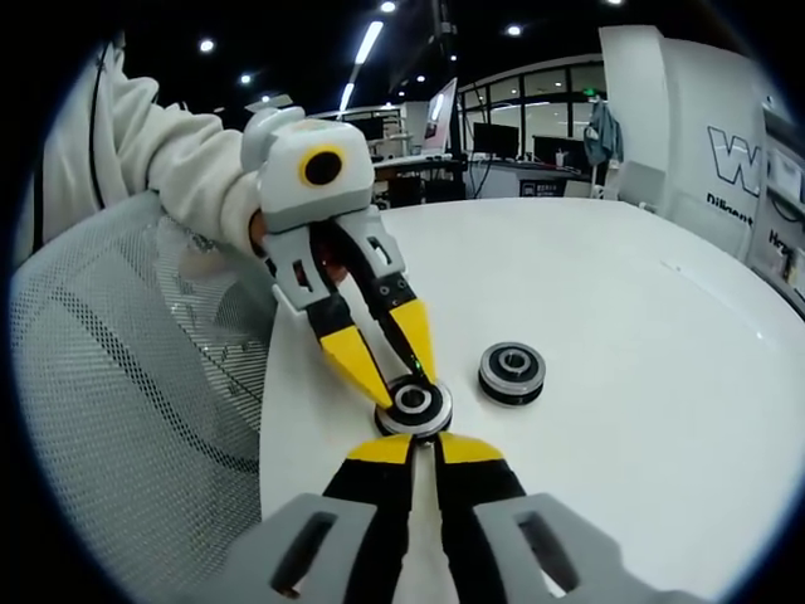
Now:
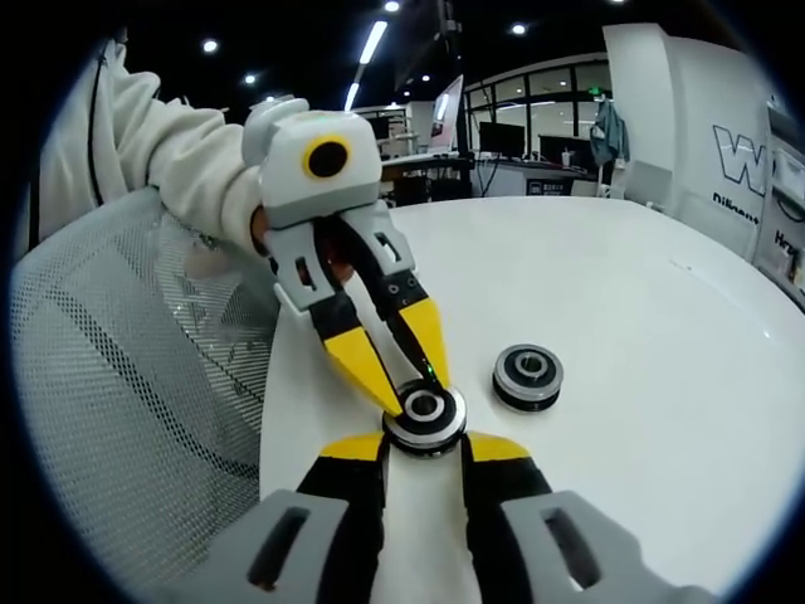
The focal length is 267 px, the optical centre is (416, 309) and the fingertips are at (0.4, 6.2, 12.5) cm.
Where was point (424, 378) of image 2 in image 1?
[413, 373]
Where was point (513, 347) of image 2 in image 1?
[498, 345]
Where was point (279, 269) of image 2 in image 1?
[278, 272]
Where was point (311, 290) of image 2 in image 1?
[307, 291]
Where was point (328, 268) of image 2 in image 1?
[323, 270]
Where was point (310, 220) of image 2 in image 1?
[306, 225]
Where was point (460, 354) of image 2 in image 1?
[447, 351]
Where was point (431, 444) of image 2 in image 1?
[419, 434]
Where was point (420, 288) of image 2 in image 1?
[409, 290]
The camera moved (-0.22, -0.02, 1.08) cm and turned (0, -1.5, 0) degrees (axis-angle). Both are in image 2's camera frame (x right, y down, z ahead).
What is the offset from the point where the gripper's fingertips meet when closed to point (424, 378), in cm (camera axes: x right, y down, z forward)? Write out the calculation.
In image 1: (413, 373)
Lens distortion: small
With the camera's turn undone = (413, 373) rotated by (0, 1.5, 0) degrees = (420, 373)
Parallax in y = 373 − 378 = -5 px, too small to triangulate
Depth ≈ 14.1 cm
Right of the camera = (x − centre x) × depth ÷ focal length = (424 − 416) × 14.1 ÷ 267 = 0.4 cm
Down from the camera = (y − centre y) × depth ÷ focal length = (378 − 309) × 14.1 ÷ 267 = 3.6 cm
Offset = (right, down, depth) − fingertips = (0.4, 3.6, 14.1) − (0.4, 6.2, 12.5) = (0.0, -2.6, 1.6) cm
Between the fingers? no
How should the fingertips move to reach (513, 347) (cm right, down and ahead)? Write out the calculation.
In image 1: (498, 345)
Lens distortion: small
With the camera's turn undone = (498, 345) rotated by (0, 1.5, 0) degrees = (506, 345)
Parallax in x = 506 − 513 = -7 px, too small to triangulate
Depth ≈ 15.4 cm
Right of the camera ≈ 5.9 cm
Down from the camera ≈ 2.3 cm
Offset = (right, down, depth) − fingertips = (5.9, 2.3, 15.4) − (0.4, 6.2, 12.5) = (5.5, -3.9, 2.9) cm
Between the fingers? no
